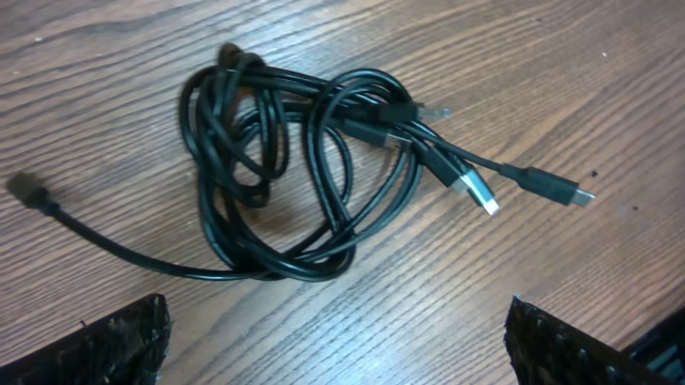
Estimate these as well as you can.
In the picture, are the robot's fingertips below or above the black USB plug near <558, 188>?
below
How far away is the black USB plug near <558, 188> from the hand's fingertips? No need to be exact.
approx. 0.13m
